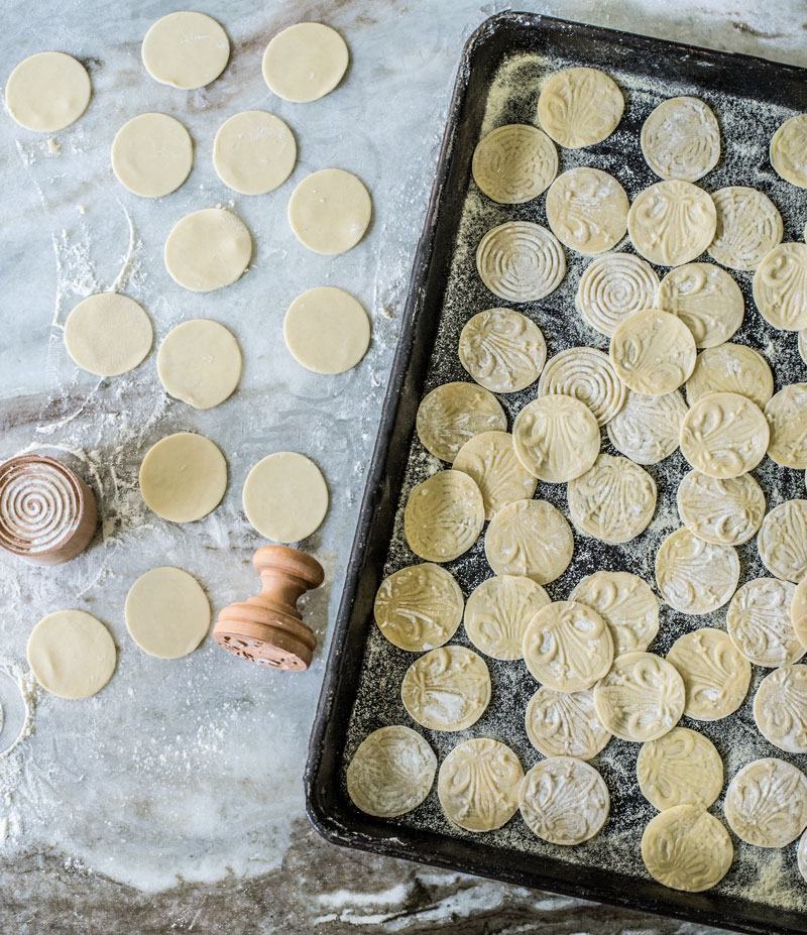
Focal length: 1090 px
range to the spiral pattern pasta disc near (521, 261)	61.9 centimeters
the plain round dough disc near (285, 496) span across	5.4 centimeters
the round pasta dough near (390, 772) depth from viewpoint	61.3 centimeters
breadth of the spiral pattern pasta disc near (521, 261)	5.2 centimeters
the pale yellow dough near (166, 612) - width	5.4 centimeters
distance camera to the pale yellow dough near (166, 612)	64.2 centimeters
